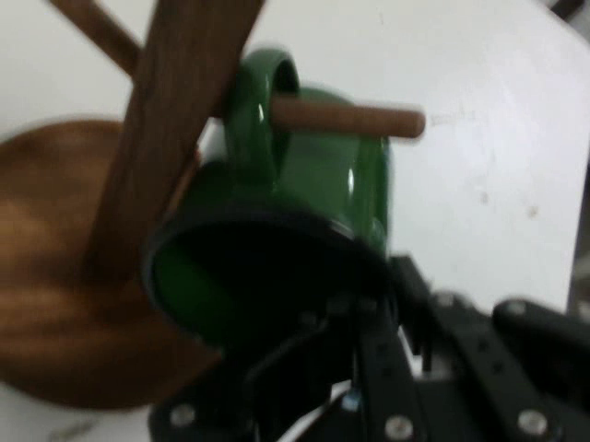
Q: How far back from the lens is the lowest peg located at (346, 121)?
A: About 15.6 cm from the camera.
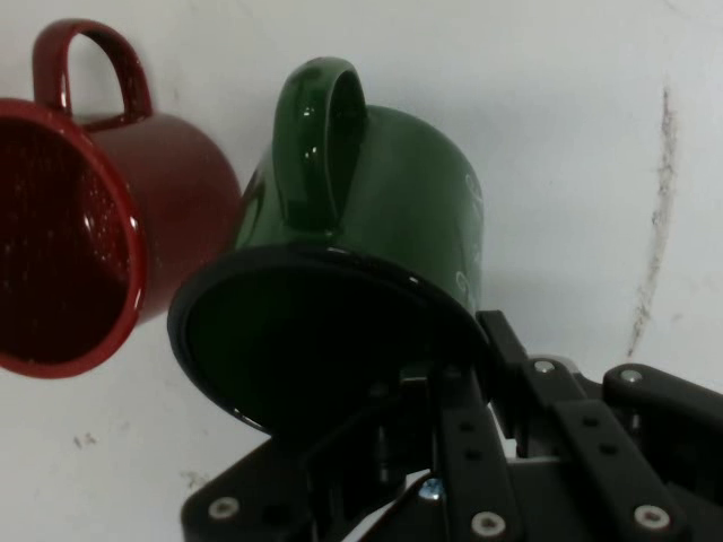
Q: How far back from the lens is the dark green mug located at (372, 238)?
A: About 15.5 cm from the camera.
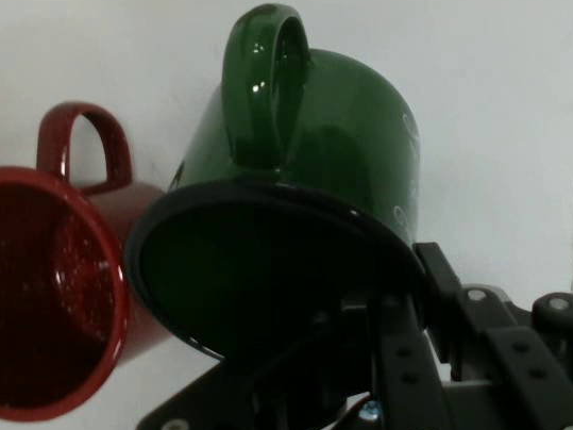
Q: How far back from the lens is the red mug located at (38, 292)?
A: About 31.7 cm from the camera.
